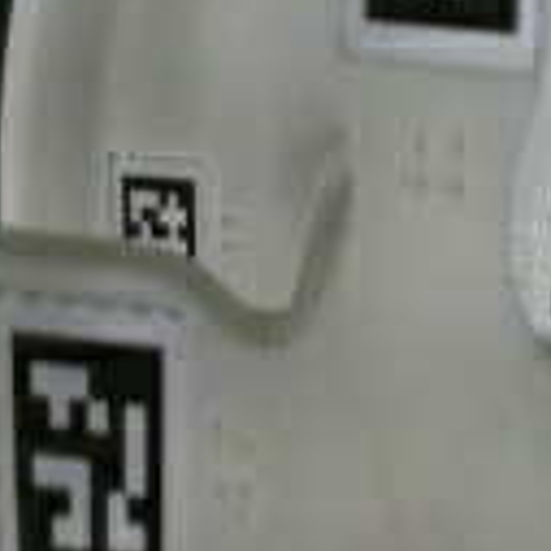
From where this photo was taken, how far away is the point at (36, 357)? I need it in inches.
3.8

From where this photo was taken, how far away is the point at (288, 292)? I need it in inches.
8.0

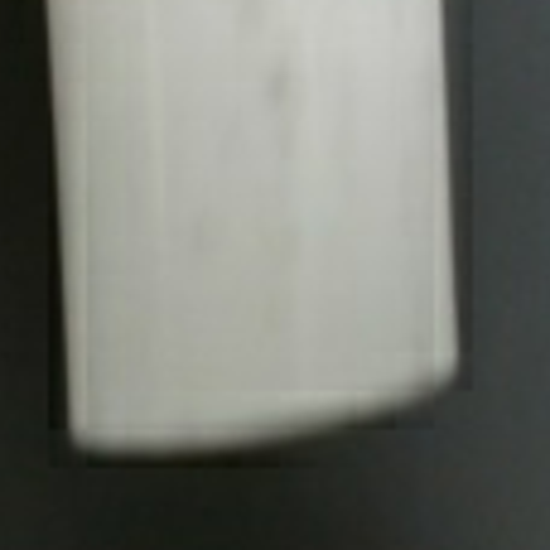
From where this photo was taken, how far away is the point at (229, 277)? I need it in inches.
2.6

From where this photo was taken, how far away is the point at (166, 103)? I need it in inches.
2.6

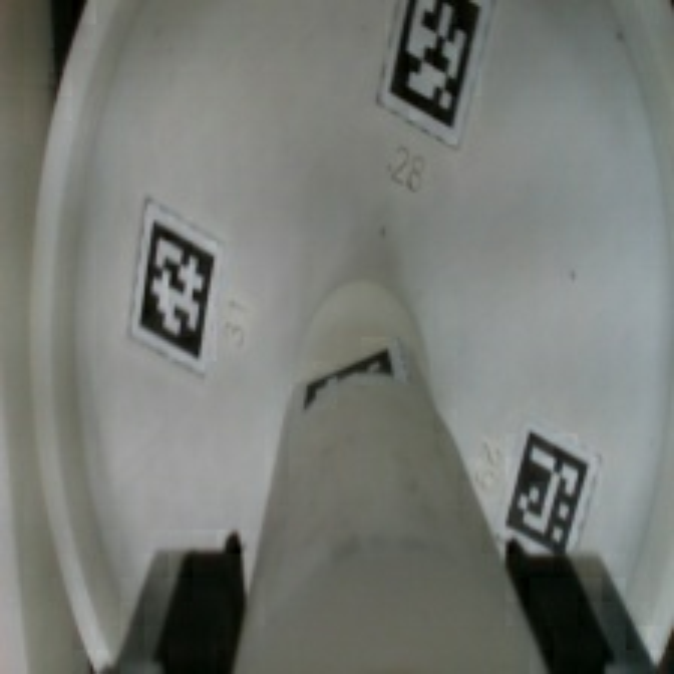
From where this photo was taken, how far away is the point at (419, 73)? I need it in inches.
5.5

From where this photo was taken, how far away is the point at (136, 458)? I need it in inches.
6.3

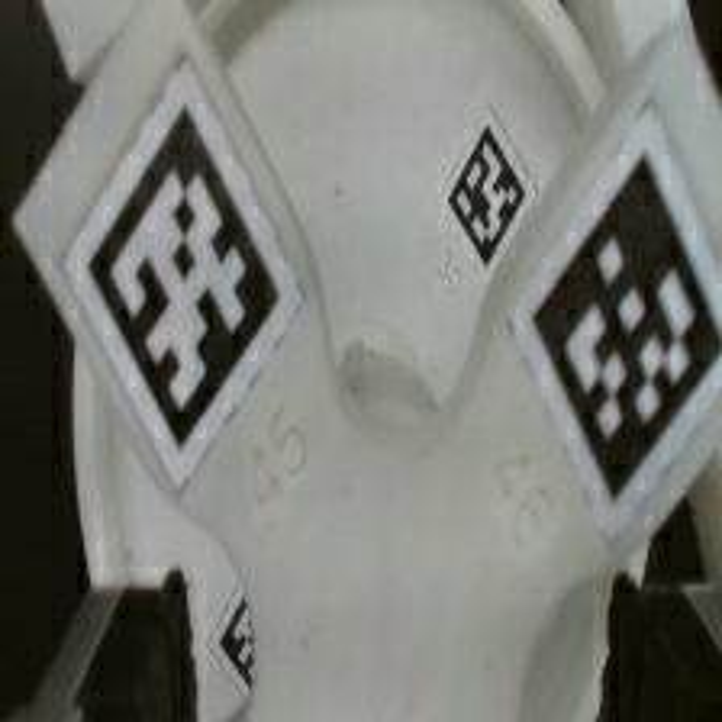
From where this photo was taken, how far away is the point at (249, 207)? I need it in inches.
2.9

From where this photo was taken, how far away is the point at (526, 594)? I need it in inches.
3.0

